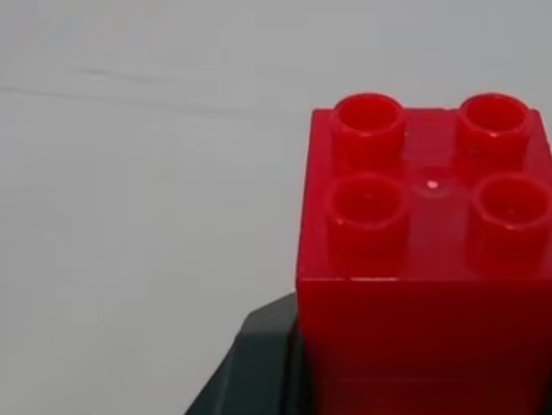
Guess how far the red cube at pixel (433, 279) is from the lens. Answer in inches. Number only.
2.7
Estimate the true distance between the point at (474, 99) and the point at (306, 261). Answer in inches. Number only.
1.2
How far from the point at (546, 174) is the point at (461, 233) in inches? Number only.
0.5
